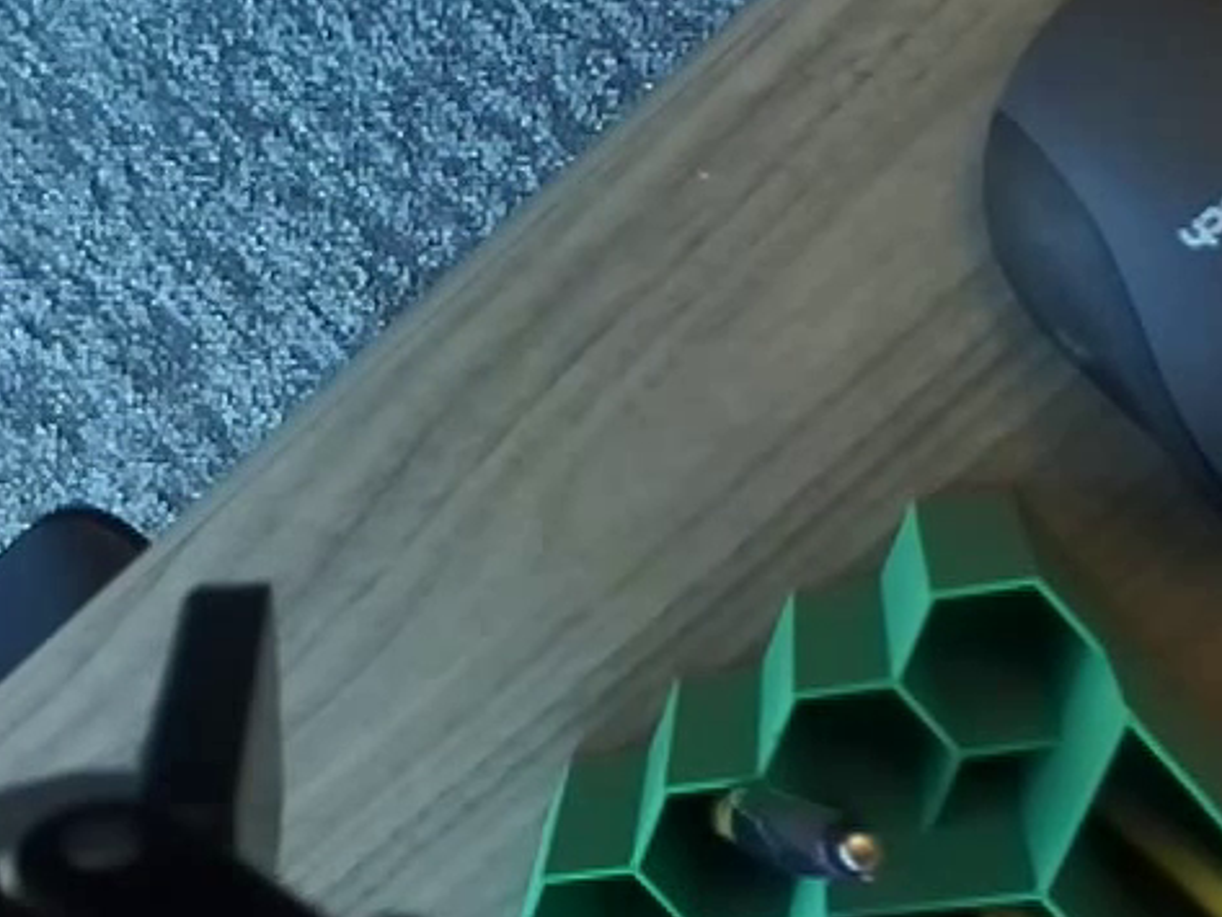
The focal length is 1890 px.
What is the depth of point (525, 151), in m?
1.037
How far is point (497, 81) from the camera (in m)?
1.031
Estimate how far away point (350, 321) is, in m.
1.082
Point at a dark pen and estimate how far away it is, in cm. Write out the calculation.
Location: (797, 833)
Endpoints: (714, 806), (876, 867)
Size in the image = √((876 − 714)² + (867 − 806)²) = 173 px
True size ≈ 2.5 cm
Distance from the camera = focal length × true size / size in the image = 1890 × 2.5 / 173 = 27.3 cm
